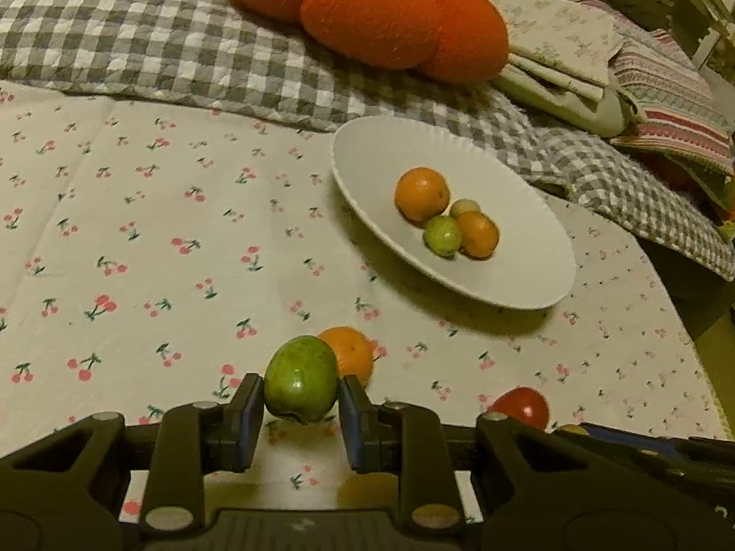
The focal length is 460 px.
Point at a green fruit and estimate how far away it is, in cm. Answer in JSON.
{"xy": [302, 370], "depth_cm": 14.9}
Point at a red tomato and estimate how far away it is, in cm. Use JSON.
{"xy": [522, 403], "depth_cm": 22.1}
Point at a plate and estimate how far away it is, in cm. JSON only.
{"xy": [529, 272], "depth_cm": 31.6}
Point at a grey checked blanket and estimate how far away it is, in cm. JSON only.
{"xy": [137, 22], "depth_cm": 34.0}
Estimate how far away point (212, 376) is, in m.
0.21
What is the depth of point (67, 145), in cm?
29.5
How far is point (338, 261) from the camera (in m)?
0.28
